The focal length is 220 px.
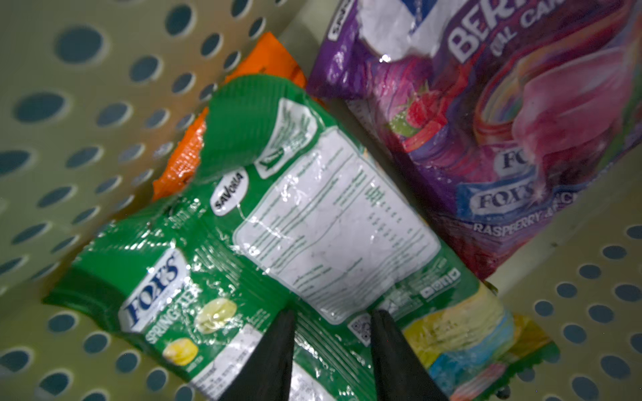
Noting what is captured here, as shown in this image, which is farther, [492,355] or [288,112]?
[492,355]

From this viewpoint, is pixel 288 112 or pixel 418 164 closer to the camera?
pixel 288 112

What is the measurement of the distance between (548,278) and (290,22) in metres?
0.191

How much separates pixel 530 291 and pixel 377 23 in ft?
0.526

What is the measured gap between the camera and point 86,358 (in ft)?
0.296

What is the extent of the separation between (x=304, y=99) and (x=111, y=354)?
0.127 meters

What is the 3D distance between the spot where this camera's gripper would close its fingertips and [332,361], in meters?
0.017

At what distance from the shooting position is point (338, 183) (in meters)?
0.076

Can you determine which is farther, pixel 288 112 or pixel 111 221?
pixel 111 221

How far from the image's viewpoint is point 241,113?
0.236 ft

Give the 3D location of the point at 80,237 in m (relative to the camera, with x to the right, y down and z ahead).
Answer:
(-0.096, 0.015, 0.087)

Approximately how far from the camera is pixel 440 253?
8.5 cm

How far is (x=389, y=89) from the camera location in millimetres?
86

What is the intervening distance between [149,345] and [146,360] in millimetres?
16

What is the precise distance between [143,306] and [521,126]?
0.164m

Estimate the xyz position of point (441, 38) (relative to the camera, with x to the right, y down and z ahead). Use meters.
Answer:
(0.039, -0.050, 0.077)

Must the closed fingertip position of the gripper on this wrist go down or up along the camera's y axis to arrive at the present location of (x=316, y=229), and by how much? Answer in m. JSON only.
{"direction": "up", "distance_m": 0.039}

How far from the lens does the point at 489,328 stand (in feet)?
0.308

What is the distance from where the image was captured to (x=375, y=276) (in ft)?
0.285

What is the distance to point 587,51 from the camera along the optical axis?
76 mm

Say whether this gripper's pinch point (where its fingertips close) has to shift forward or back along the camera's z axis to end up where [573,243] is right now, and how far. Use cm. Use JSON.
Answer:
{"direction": "forward", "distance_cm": 3.9}

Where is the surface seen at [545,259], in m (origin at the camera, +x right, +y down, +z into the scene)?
(0.134, 0.037, 0.138)

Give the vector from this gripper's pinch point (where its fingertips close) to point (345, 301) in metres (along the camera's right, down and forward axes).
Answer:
(0.006, -0.010, -0.004)

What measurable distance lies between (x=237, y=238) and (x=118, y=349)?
0.075 m

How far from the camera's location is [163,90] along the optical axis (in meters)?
0.071
